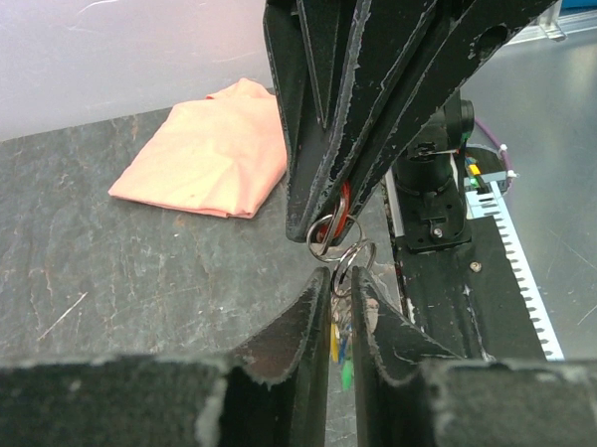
Operator: Is the spot at (580, 340) nearer to the point the photo was taken from than the spot at (415, 169)? (yes/no)
Robot: yes
Operator: Is the camera more than 0.2 meters away from the spot at (314, 22)? (yes/no)
Robot: no
Operator: Where along the depth axis is the spot at (178, 286), counting from the camera? Answer in meters. Number only.
Robot: 0.513
Operator: Can you tell how far the spot at (95, 44) is from the camera? Answer in meters. Number only.
Robot: 0.706
Operator: what depth is the spot at (202, 204) at
Answer in meters. Number only.
Robot: 0.562
Operator: How far does the spot at (523, 140) lie from the point of view of this shot? Answer in meters. Number only.
Robot: 0.512
